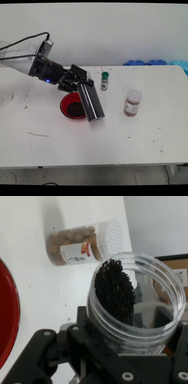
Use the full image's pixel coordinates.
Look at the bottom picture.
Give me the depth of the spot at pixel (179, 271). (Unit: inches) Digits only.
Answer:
50.4
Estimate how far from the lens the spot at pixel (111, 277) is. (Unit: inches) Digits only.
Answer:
7.0
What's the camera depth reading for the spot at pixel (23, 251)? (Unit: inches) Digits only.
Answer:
14.4
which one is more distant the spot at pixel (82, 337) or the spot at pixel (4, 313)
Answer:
spot at pixel (4, 313)
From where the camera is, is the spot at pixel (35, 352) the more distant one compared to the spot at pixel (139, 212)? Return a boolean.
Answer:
False
